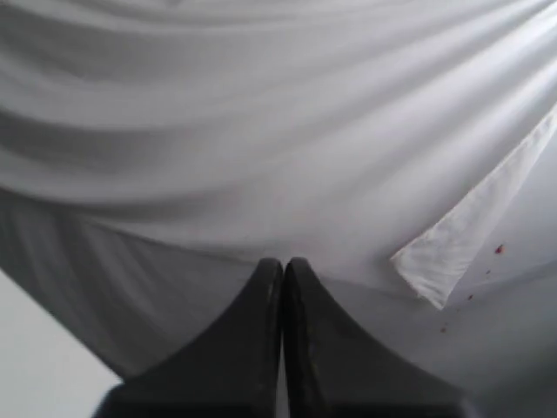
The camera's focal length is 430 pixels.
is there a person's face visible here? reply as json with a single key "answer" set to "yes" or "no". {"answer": "no"}
What's the z-distance of the point at (261, 131) from the camera? Use a full sentence. The point at (261, 131) is at a depth of 103 centimetres.
What is the distance between the camera and the spot at pixel (77, 115)? Use a full sentence. Relative to the camera, the spot at pixel (77, 115) sits at a depth of 121 centimetres.
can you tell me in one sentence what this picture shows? pale, softly wrinkled fabric hangs across a dim grey scene, with the dark, tapered tips of a gripper poking up from the bottom.
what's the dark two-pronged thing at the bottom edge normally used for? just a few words gripping and picking things up
How far do you reckon the spot at pixel (378, 182) is from the point at (261, 131)? Use a full sentence. The spot at pixel (378, 182) and the point at (261, 131) sit about 30 centimetres from each other.
what is distance of the spot at pixel (378, 182) to the camera
Use a full sentence. Along the camera's viewing axis, the spot at pixel (378, 182) is 95 centimetres out.
